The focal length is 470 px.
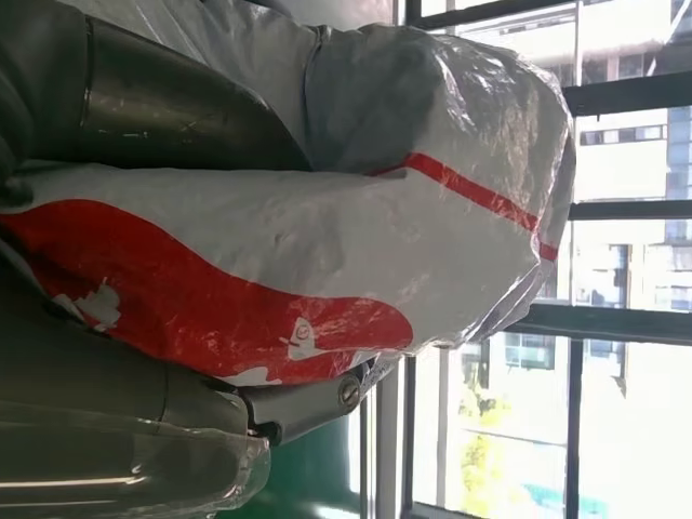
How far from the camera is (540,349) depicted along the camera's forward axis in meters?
2.64

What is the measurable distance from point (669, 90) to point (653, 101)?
0.08m

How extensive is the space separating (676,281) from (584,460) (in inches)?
39.75

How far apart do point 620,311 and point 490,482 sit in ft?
4.00

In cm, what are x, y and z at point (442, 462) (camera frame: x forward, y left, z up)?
(289.0, -59.2, -125.1)

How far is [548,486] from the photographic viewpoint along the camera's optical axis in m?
2.59

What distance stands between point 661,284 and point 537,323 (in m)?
0.60

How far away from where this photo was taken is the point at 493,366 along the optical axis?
2758 millimetres

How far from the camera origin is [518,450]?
8.810ft

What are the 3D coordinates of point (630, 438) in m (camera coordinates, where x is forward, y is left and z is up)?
(2.371, -1.405, -0.887)

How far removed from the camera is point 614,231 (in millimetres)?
2515

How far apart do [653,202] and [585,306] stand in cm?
60.8

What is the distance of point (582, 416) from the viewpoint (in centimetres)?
249.0

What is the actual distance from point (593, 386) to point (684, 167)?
1.18 m

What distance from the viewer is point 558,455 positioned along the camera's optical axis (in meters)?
2.57

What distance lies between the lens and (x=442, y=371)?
2915 mm

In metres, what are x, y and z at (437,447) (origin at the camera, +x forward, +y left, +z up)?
(2.911, -0.562, -1.165)

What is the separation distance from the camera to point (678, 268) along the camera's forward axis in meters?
2.37
